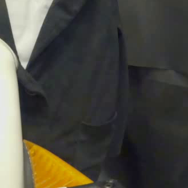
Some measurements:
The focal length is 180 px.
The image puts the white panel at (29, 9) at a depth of 253 mm.
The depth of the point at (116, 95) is 396 mm.
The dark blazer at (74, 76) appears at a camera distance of 322 mm.
